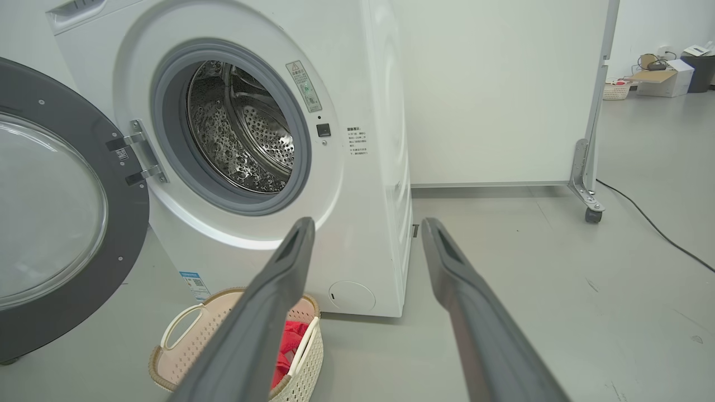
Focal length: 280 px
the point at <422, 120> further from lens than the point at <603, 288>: yep
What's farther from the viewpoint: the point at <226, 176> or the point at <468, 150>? Depth comparison of the point at <226, 176> and the point at <468, 150>: the farther is the point at <468, 150>.
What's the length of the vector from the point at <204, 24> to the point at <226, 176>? Straight-line distance, the point at <204, 24> to the point at <226, 176>: 303 millimeters.
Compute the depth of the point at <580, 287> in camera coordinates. The scene depth at the point at <580, 287> is 631 millimeters.
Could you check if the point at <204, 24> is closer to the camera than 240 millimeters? nope
